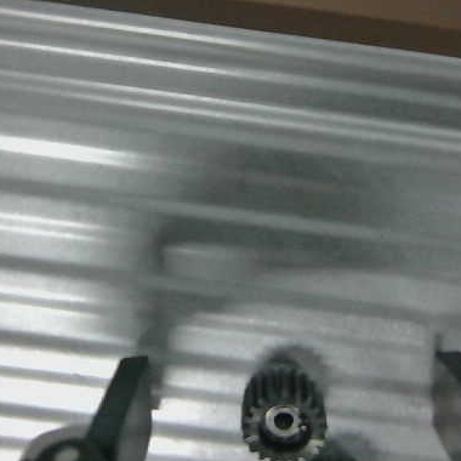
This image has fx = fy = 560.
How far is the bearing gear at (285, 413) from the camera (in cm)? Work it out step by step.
Real size ≈ 2.1 cm
Edges: (242, 413), (324, 413)
Apparent size = 324 - 242 = 82 px
Depth = focal length × real size / apparent size = 560 × 2.1 / 82 = 14.3 cm
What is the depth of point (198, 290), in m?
0.147
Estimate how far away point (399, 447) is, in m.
0.151
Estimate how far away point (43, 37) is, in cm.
13.6
